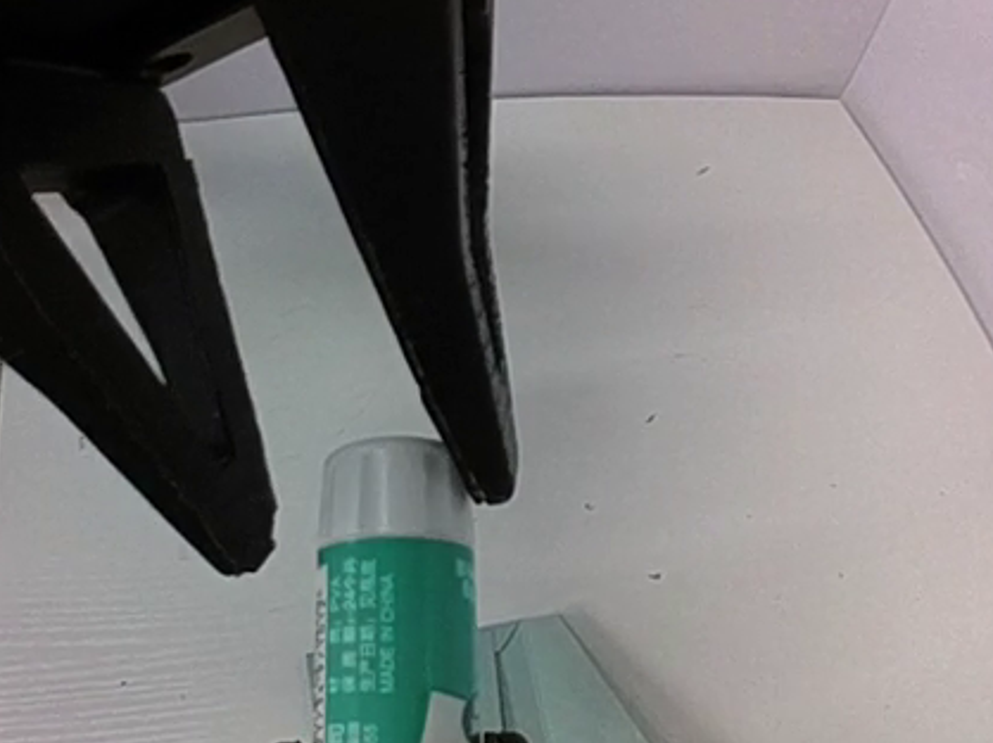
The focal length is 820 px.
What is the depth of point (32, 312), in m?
0.087
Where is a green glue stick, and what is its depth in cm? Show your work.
Position in the image: (397, 613)
Opposite edges: (316, 686), (473, 685)
Size in pixels = sqrt((473 - 316)^2 + (686 - 685)^2) = 157 px
Actual size: about 1.8 cm
Depth = focal length * actual size / size in pixels = 820 * 1.8 / 157 = 9.4 cm
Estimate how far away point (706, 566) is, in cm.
42.5
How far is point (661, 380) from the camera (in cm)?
49.1
